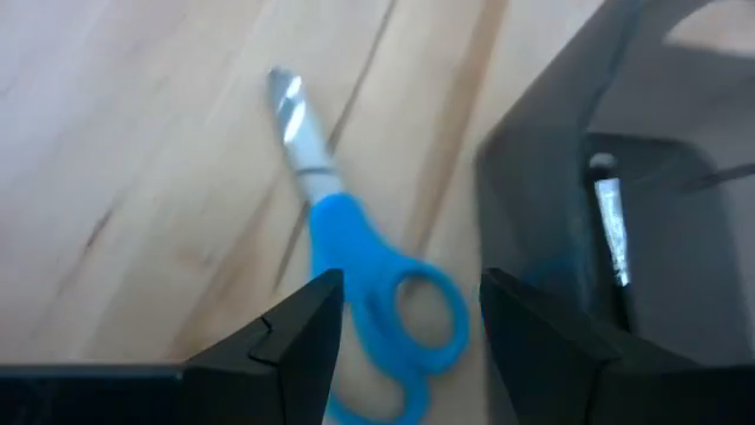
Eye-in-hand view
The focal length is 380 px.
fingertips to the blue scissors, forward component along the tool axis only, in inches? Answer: approximately 0.8 inches
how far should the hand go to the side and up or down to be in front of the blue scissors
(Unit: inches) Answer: left 0.8 inches, up 0.1 inches
